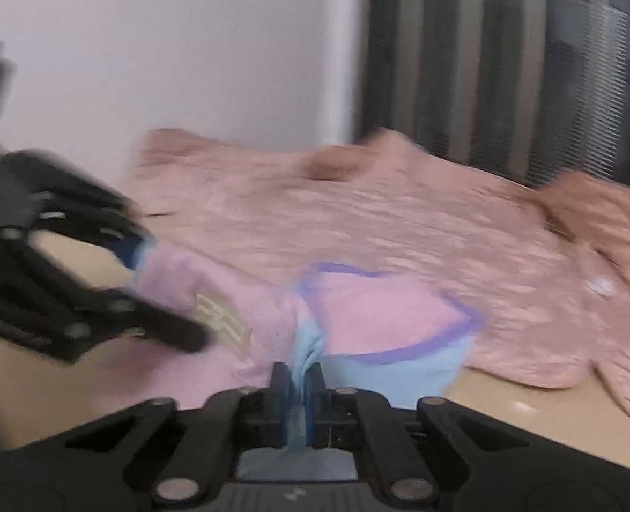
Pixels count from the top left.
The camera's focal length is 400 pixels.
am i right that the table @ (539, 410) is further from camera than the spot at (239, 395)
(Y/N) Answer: Y.
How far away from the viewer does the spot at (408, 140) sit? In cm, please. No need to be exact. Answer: The camera is 81 centimeters from the spot at (408, 140).
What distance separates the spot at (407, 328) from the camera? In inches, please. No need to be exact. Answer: Roughly 13 inches.
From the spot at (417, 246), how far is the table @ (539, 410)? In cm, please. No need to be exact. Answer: Close to 28 centimeters.
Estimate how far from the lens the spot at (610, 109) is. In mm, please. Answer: I'd say 624 millimeters.
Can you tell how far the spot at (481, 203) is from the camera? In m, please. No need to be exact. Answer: Somewhere near 0.70 meters.
